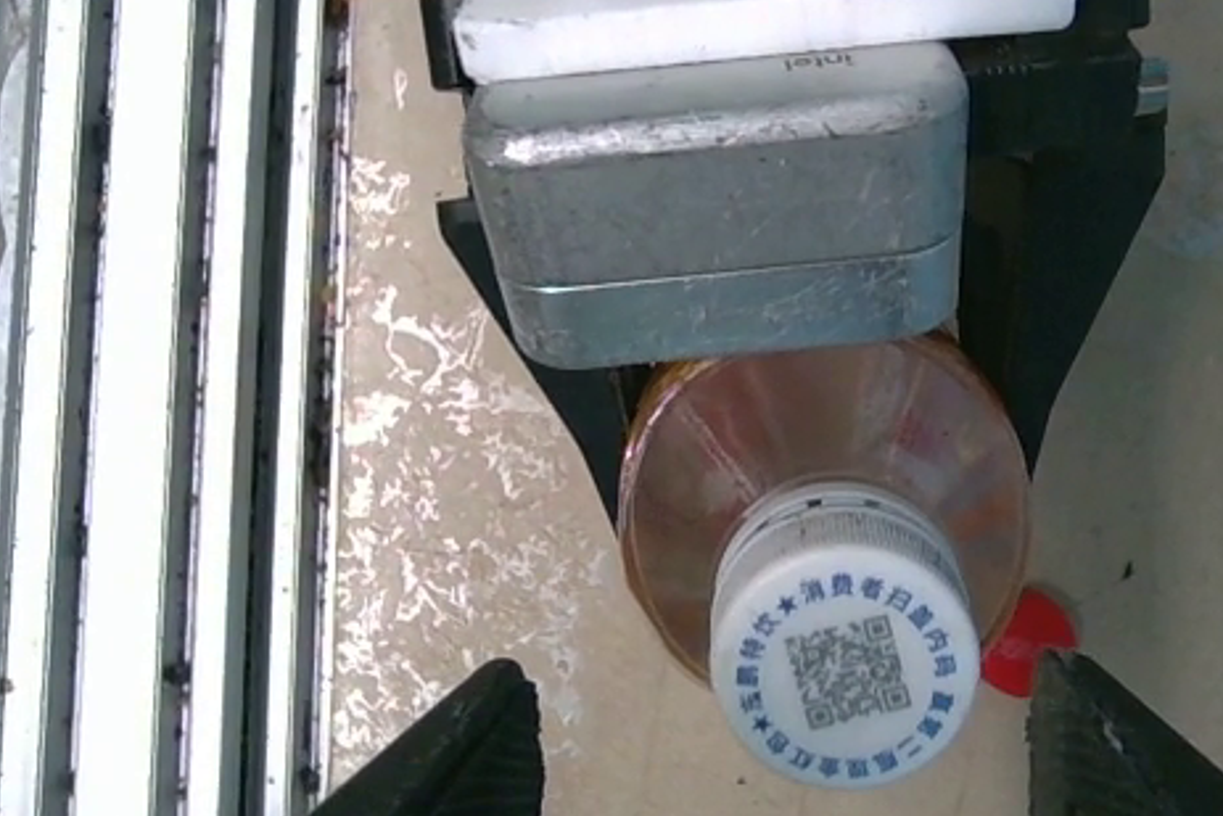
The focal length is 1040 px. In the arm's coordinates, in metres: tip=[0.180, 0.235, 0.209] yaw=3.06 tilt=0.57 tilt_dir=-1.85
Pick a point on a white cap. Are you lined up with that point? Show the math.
White cap: pixel (841, 627)
Where the gripper would land: (770, 674)
Gap right in the image ≈ 0.007 m
Gap up in the image ≈ 0.005 m
Image right, in the arm's axes = (cos(yaw), sin(yaw)) = (cos(3.06), sin(3.06)) = (-0.997, 0.082)
Image up, in the arm's axes = (-sin(yaw), cos(yaw)) = (-0.082, -0.997)
Move = gap right × image right + gap up × image up = 0.007 × (-0.997, 0.082) + 0.005 × (-0.082, -0.997) = (-0.007, -0.004) m
Target = tip + move = (0.180, 0.235) + (-0.007, -0.004) = (0.173, 0.231) m
Length of the move = √((-0.007)² + (-0.004)²) = 0.008 m
Lined up (within 0.02 m)? 0.008 < 0.02, so yes
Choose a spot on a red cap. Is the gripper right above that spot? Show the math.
Red cap: pixel (1042, 624)
Where the gripper would land: (770, 674)
Gap right in the image ≈ 0.096 m
Gap up in the image ≈ -0.031 m, ignoring height (the point only appears above the landing spot because of the viewpoint)
Image right, in the arm's axes = (cos(yaw), sin(yaw)) = (cos(3.06), sin(3.06)) = (-0.997, 0.082)
Image up, in the arm's axes = (-sin(yaw), cos(yaw)) = (-0.082, -0.997)
Move = gap right × image right + gap up × image up = 0.096 × (-0.997, 0.082) + (-0.031) × (-0.082, -0.997) = (-0.093, 0.039) m
Target = tip + move = (0.180, 0.235) + (-0.093, 0.039) = (0.087, 0.274) m
Length of the move = √((-0.093)² + 0.039²) = 0.101 m
Lined up (within 0.02 m)? 0.101 ≥ 0.02, so no
